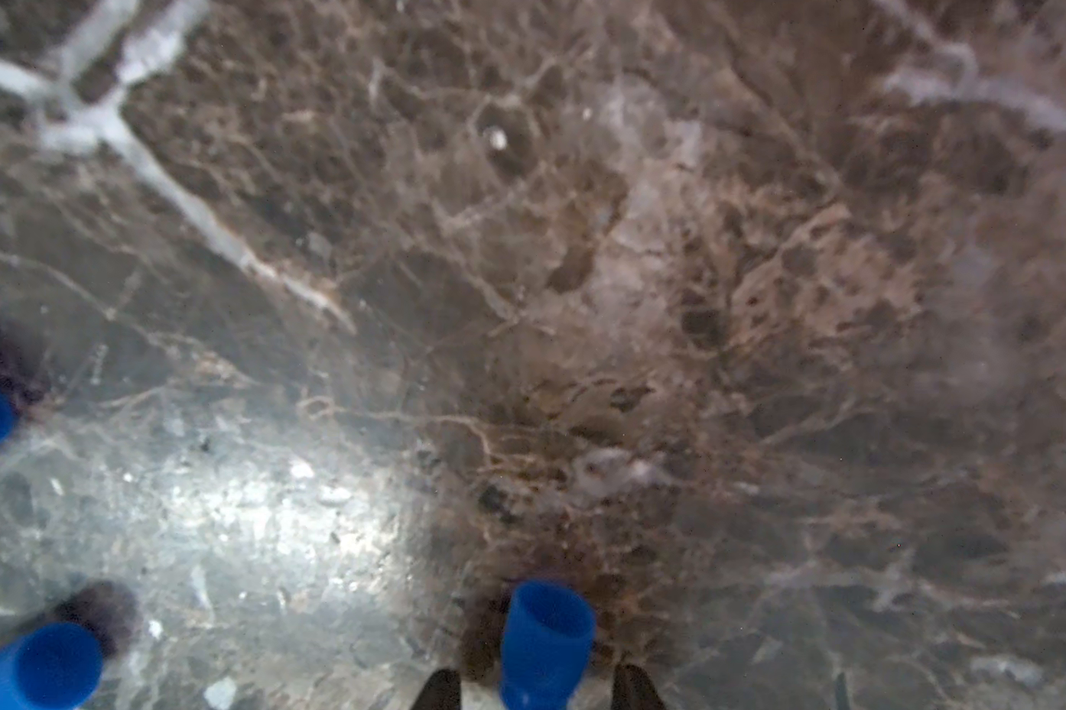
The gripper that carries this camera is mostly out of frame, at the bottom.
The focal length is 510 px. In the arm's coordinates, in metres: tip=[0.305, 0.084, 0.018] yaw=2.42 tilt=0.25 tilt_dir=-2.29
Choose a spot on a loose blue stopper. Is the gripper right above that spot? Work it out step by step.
Loose blue stopper: pixel (547, 648)
Where the gripper would land: (532, 693)
Offset right in the picture: about 0.003 m
Offset up in the picture: about 0.015 m
Picture right, in the arm's axes = (cos(yaw), sin(yaw)) = (cos(2.42), sin(2.42)) = (-0.751, 0.661)
Picture up, in the arm's axes = (-sin(yaw), cos(yaw)) = (-0.661, -0.751)
Move = offset right * picture right + offset up * picture up = 0.003 * (-0.751, 0.661) + 0.015 * (-0.661, -0.751) = (-0.012, -0.009) m
Goal = tip + move = (0.305, 0.084) + (-0.012, -0.009) = (0.293, 0.075) m
Length of the move = sqrt((-0.012)^2 + (-0.009)^2) = 0.015 m
Lined up (within 0.02 m)? 0.015 < 0.02, so yes
